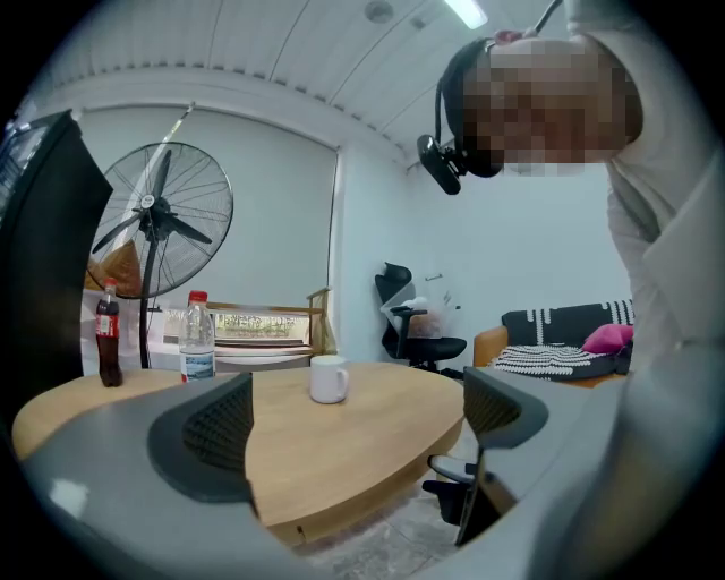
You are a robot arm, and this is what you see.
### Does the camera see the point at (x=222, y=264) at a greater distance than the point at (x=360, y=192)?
no

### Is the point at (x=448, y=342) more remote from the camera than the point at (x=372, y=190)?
no

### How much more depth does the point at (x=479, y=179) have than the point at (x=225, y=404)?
Approximately 1365 mm.

